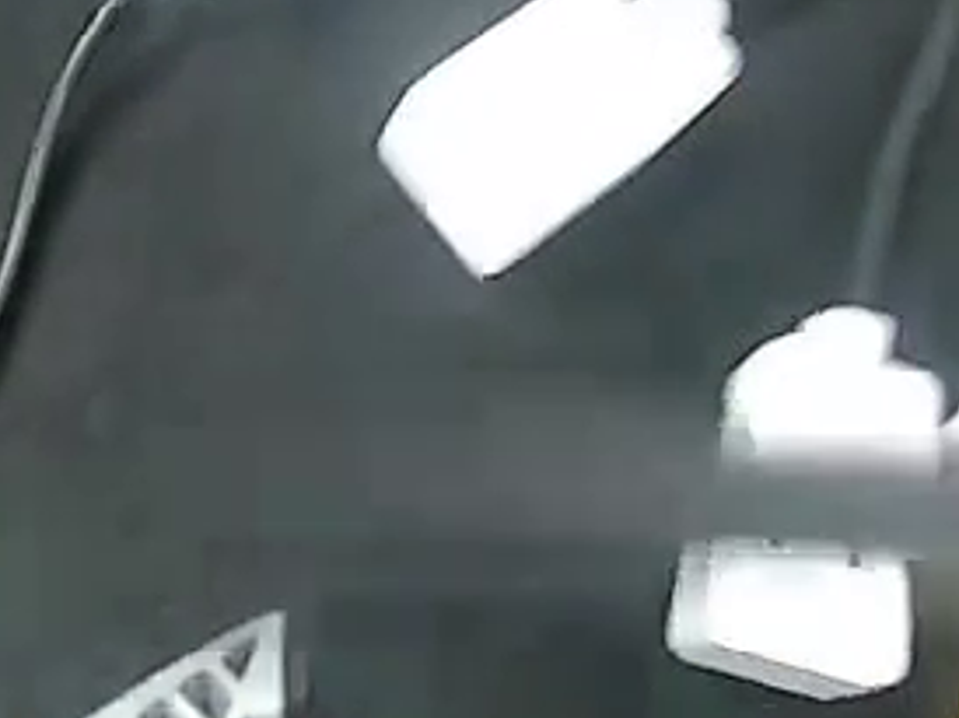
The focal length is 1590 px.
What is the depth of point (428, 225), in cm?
25.4
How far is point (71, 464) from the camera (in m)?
0.236
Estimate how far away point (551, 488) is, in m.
0.247
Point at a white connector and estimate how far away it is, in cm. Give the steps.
Location: (593, 75)
Endpoints: (508, 19), (624, 173)
Apparent span = √((624 - 508)² + (173 - 19)²) = 193 px
Physical span ≈ 3.0 cm
Depth = focal length × physical span / apparent span = 1590 × 3.0 / 193 = 24.7 cm
